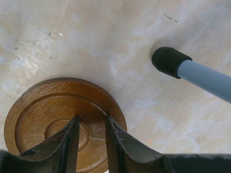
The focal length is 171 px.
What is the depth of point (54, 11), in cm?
12.3
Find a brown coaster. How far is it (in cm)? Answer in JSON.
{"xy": [44, 113], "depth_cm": 14.6}
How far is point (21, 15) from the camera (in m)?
0.122
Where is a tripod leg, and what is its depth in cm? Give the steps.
Pixel: (221, 88)
Opposite edges: (206, 90), (215, 70)
Apparent span = sqrt((215 - 206)^2 + (90 - 70)^2) = 22 px
Physical span ≈ 1.3 cm
Depth = focal length * physical span / apparent span = 171 * 1.3 / 22 = 10.1 cm
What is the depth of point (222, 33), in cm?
13.8
